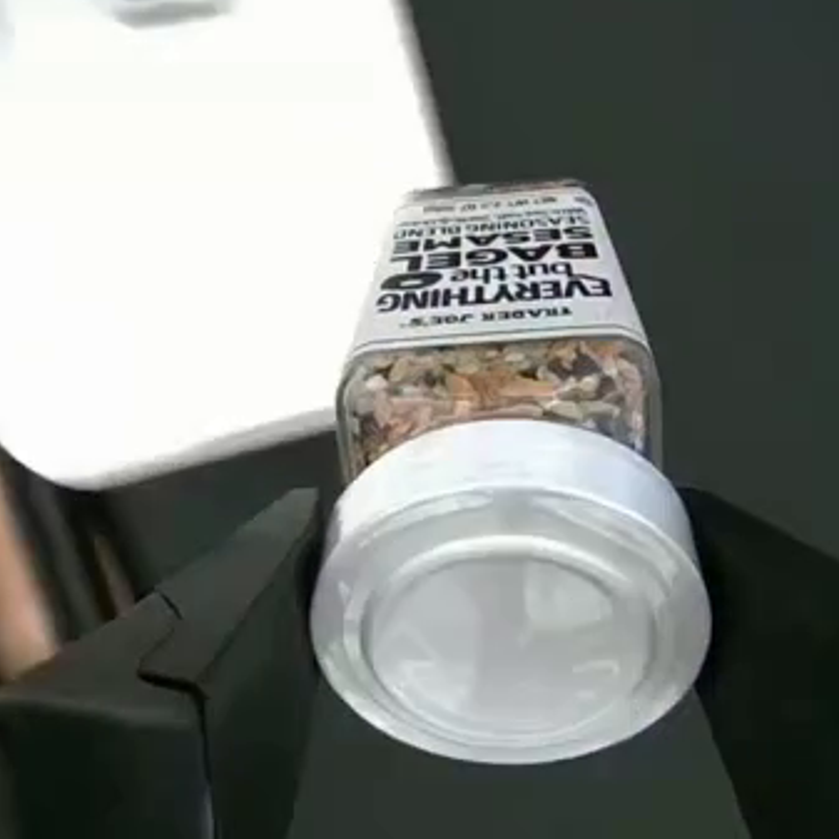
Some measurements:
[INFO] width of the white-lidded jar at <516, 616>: 4.1 cm
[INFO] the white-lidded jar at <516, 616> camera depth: 8.9 cm
